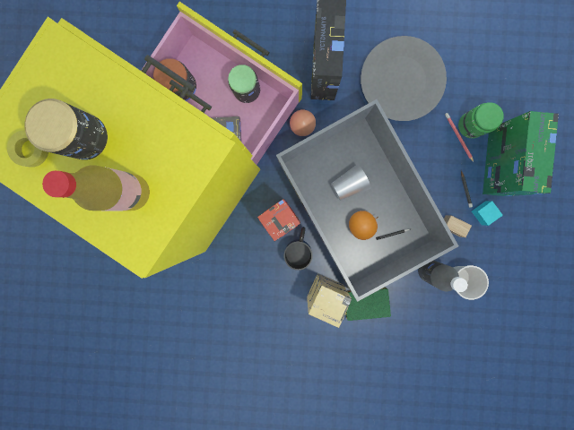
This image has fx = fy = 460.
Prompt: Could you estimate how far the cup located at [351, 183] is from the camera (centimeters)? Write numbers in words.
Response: one hundred fourteen centimetres

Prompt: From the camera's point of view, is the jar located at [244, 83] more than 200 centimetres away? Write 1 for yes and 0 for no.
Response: 0

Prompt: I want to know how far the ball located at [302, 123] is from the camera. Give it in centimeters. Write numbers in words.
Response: one hundred fifteen centimetres

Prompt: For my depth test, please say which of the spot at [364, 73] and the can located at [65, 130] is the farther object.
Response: the spot at [364, 73]

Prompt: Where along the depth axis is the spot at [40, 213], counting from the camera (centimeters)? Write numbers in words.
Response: one hundred twenty-three centimetres

